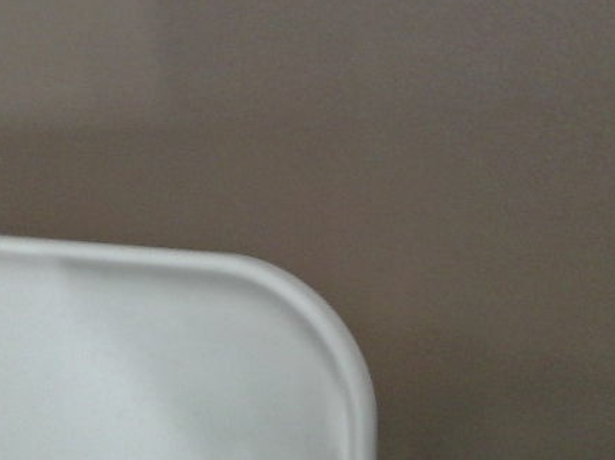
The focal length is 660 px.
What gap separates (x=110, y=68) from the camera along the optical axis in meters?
0.202

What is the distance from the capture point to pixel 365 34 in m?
0.176

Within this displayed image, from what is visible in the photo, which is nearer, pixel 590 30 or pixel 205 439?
pixel 590 30

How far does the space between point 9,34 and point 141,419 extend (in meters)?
0.129

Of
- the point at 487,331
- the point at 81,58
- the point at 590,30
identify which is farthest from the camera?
the point at 81,58

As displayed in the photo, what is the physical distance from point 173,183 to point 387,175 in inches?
2.62

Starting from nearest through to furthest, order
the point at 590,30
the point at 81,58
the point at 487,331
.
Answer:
the point at 590,30, the point at 487,331, the point at 81,58

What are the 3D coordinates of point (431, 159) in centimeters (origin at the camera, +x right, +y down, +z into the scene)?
(3.3, -1.9, 17.7)

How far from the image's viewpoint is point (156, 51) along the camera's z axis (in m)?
0.196

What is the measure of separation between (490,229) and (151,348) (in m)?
0.108

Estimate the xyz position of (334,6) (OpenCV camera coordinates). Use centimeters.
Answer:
(0.7, -6.0, 17.7)

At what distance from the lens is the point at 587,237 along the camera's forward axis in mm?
169

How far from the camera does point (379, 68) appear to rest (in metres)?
0.177

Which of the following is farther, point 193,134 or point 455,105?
point 193,134

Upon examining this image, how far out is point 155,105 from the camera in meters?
0.200

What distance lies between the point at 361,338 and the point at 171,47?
10.3 cm

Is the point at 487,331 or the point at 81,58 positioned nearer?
the point at 487,331

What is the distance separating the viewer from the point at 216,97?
19.3 cm

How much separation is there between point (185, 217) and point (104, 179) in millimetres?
30

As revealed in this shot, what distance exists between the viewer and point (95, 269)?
20.8cm

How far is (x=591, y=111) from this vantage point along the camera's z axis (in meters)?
0.163

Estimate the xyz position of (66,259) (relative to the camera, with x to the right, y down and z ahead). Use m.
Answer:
(-0.077, 0.009, 0.210)

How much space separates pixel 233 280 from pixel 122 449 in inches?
2.57
